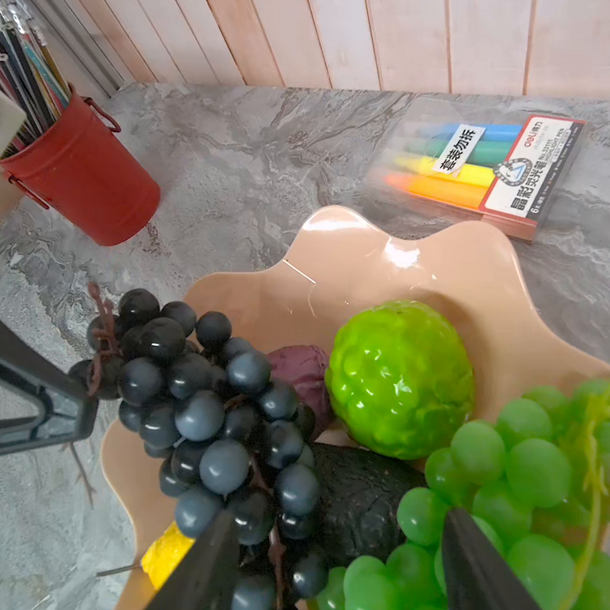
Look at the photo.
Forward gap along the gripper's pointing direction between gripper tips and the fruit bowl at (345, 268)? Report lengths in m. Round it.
0.18 meters ahead.
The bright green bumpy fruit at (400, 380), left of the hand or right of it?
Going by the photo, right.
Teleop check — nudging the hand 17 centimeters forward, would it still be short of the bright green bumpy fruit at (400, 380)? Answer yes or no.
no
